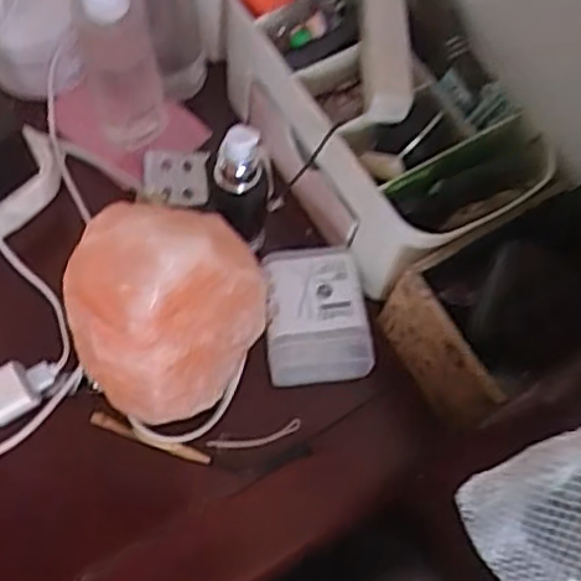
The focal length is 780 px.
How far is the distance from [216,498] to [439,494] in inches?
5.64

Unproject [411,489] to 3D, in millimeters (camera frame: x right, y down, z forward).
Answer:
(79, 131, 508)

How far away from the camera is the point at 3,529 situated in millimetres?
478

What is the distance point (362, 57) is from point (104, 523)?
330 millimetres

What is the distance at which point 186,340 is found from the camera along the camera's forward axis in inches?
15.56

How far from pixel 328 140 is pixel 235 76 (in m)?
0.104

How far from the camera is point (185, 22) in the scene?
0.544 metres

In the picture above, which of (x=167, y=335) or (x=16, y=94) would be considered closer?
(x=167, y=335)

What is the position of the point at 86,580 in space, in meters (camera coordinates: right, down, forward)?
(-0.126, 0.179, 0.469)

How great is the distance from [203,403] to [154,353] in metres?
0.075

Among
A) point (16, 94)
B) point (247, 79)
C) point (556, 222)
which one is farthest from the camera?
point (16, 94)

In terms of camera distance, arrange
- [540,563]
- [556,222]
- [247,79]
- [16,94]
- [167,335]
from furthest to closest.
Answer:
[16,94]
[247,79]
[556,222]
[167,335]
[540,563]

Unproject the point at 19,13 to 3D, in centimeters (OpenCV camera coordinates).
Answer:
(-19.7, -20.1, 57.1)

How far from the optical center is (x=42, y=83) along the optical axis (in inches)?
22.88

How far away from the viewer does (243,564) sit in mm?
490

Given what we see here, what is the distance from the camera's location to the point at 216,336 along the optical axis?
0.426 metres

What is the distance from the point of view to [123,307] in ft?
1.206

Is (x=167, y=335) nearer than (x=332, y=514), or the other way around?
(x=167, y=335)

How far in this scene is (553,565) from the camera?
0.283 m

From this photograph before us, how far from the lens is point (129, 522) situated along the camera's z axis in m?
0.485

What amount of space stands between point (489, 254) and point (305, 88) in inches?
5.98

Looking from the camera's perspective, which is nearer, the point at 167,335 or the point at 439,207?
the point at 167,335

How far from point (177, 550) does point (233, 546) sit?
3.6 cm
